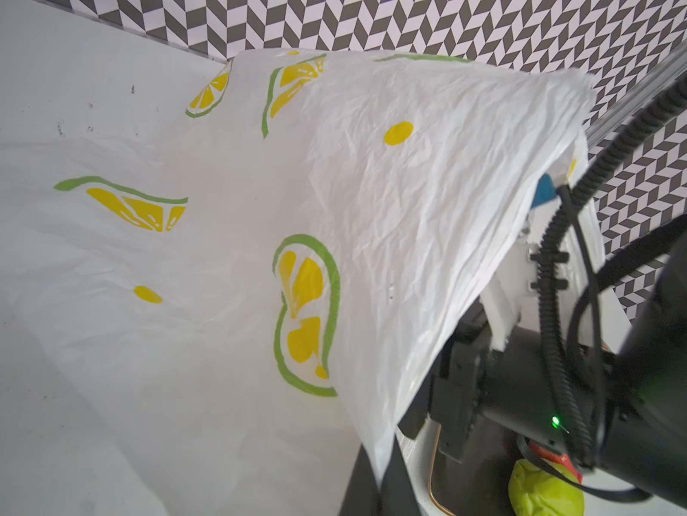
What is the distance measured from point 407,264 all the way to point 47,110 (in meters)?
0.41

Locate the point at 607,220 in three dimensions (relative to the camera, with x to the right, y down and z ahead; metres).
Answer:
(0.638, -0.086, 0.661)

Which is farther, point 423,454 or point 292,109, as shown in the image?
point 423,454

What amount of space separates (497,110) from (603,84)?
74.1cm

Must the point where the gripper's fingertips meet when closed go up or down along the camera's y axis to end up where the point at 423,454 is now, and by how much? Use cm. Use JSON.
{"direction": "down", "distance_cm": 13.3}

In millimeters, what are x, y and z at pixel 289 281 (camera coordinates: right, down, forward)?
(-23, 10, 125)

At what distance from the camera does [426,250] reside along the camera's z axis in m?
0.09

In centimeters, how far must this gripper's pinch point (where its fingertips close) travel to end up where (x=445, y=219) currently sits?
7.4

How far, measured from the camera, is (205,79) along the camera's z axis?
1.368 feet

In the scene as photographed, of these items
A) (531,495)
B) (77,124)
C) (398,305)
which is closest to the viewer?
(398,305)

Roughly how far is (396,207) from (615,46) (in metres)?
0.74

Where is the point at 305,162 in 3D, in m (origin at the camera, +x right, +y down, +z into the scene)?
(-0.017, -0.042, 0.144)

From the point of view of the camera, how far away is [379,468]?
72mm

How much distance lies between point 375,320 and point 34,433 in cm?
26.4

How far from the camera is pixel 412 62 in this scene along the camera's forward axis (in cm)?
15.1

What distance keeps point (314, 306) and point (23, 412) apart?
244mm

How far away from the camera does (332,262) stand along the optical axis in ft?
0.35

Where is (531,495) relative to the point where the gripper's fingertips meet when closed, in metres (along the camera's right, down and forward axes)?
(0.179, 0.163, 0.170)

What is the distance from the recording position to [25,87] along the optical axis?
321 mm

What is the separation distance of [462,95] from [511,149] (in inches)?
1.44

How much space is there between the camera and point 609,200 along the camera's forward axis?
2.152ft

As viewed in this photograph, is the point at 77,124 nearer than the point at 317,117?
No

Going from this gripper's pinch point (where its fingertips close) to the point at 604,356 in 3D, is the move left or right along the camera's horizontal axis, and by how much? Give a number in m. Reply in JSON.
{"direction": "right", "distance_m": 0.125}

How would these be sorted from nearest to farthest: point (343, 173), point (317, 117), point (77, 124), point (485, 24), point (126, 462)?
point (343, 173), point (317, 117), point (126, 462), point (77, 124), point (485, 24)

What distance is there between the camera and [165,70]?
1.311 feet

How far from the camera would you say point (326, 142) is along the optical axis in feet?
0.46

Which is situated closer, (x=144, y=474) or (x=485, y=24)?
(x=144, y=474)
